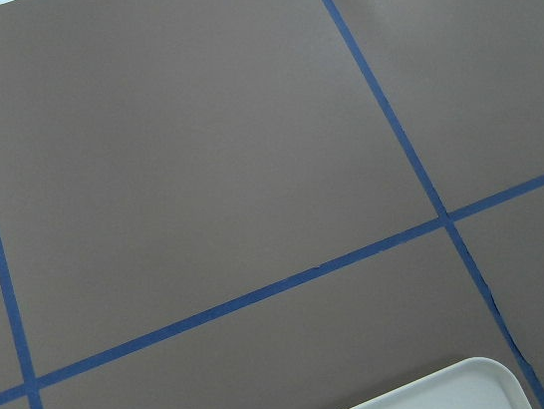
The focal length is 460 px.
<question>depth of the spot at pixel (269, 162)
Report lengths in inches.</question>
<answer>about 18.1 in</answer>
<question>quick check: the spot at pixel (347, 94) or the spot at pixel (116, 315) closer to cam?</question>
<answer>the spot at pixel (116, 315)</answer>
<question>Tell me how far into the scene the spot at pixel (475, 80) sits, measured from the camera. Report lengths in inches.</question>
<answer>about 19.7 in</answer>
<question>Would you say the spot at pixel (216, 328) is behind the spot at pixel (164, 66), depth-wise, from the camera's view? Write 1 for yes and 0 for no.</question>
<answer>0</answer>
